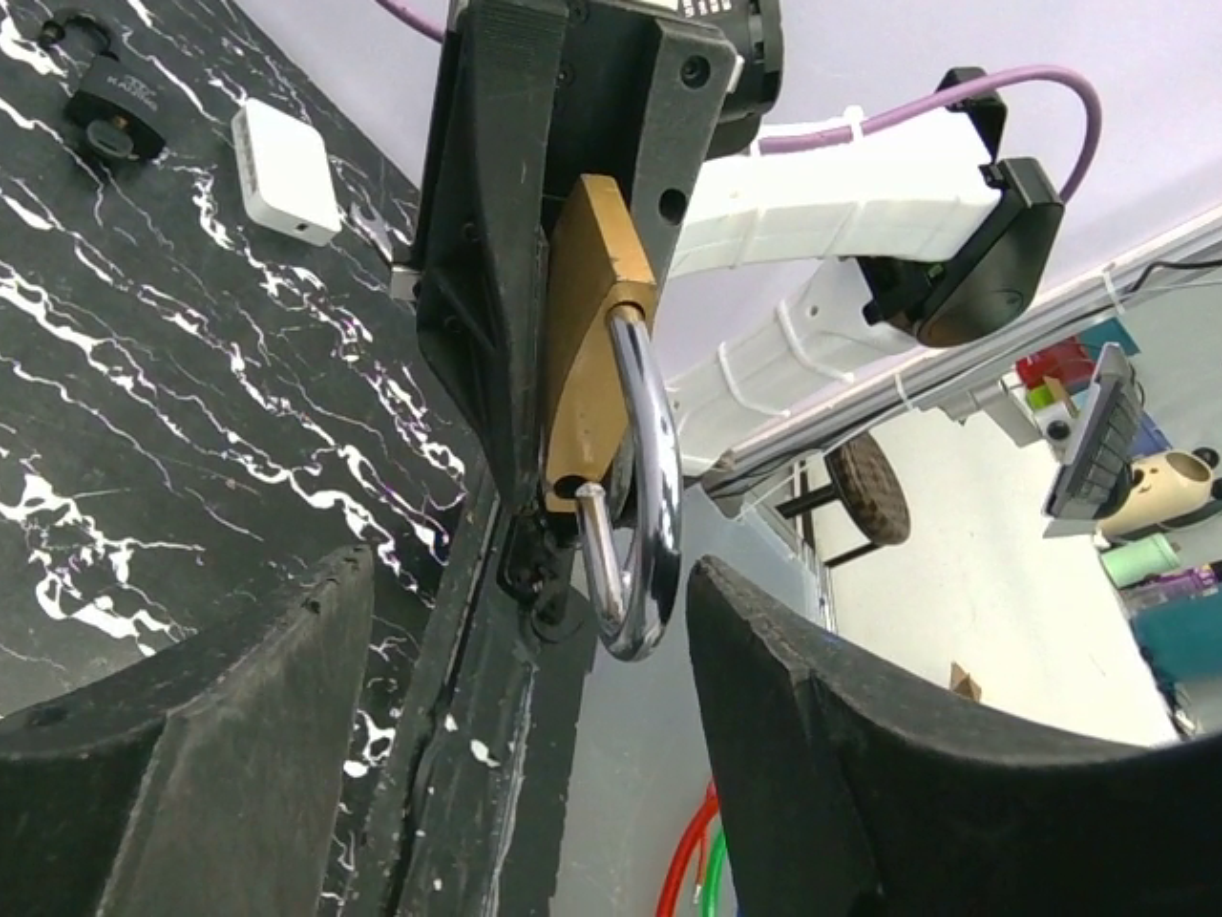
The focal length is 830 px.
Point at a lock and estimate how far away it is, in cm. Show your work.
Position in the image: (111, 106)
Edges: (66, 106), (132, 71)
Size in pixels = sqrt((132 - 66)**2 + (106 - 71)**2) = 75 px
Real size ~ 4.9 cm
Distance from the camera = focal length * real size / size in pixels = 830 * 4.9 / 75 = 54.2 cm
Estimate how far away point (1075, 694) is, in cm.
225.1
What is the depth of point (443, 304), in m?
0.242
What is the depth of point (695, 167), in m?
0.213
